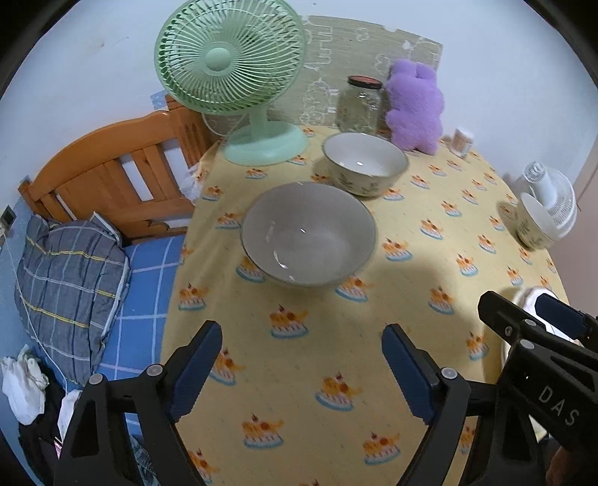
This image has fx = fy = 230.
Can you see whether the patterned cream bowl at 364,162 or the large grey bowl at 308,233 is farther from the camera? The patterned cream bowl
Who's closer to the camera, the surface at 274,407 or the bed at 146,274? The surface at 274,407
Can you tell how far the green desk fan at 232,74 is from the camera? 216 mm
